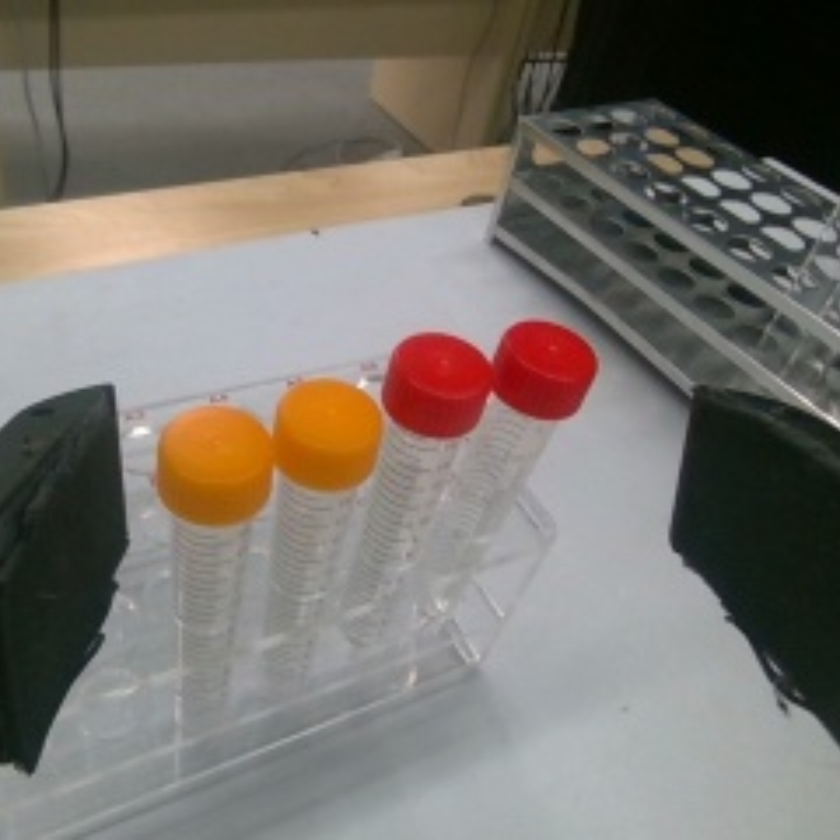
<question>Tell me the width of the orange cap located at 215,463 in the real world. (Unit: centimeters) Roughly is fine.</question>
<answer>Just about 2 cm.</answer>
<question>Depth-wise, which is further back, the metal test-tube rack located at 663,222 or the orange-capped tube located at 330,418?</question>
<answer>It would be the metal test-tube rack.</answer>
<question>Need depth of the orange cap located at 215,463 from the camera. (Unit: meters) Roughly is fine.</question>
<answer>0.13 m or so.</answer>
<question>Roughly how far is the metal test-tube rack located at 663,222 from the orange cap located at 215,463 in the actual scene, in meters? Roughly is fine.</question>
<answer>It comes to 0.28 m.</answer>
